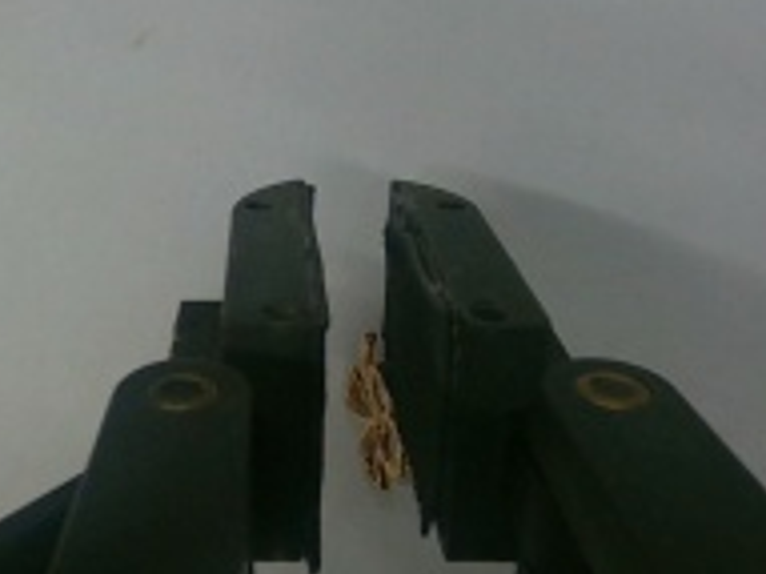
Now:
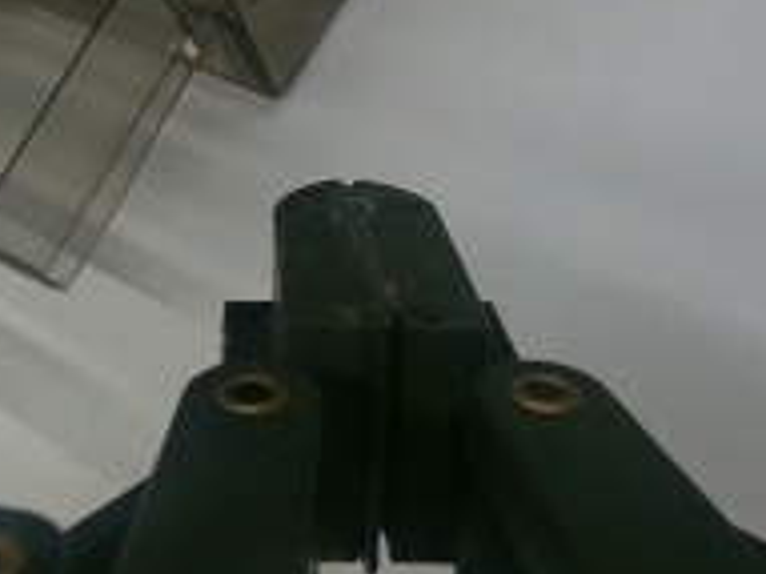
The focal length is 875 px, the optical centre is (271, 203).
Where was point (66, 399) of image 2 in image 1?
out of view
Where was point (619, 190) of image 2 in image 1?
out of view
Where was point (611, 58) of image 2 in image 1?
out of view
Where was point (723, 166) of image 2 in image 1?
out of view
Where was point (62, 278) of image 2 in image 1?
out of view
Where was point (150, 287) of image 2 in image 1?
out of view
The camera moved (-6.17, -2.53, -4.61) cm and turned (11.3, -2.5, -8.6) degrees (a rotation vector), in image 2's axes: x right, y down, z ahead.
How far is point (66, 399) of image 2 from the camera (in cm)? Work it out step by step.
Match in image 1: out of view, so can't triangulate
Depth ≈ 20.8 cm
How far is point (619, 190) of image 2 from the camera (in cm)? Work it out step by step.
Match in image 1: out of view, so can't triangulate
Depth ≈ 19.4 cm
